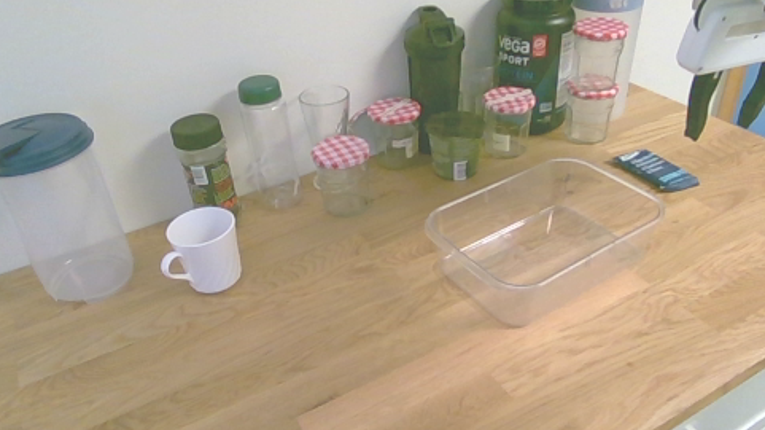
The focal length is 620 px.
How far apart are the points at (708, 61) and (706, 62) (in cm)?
0.2
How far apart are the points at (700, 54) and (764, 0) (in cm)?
8.7
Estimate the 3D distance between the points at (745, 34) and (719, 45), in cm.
3.5
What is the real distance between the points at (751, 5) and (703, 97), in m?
0.112
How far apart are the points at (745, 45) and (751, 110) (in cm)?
12.9
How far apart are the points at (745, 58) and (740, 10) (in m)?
0.067
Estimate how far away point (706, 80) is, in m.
0.732
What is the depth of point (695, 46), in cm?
69.0
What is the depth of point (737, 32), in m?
0.690
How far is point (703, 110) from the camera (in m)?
0.755
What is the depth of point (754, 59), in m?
0.723
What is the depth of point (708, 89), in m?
0.735
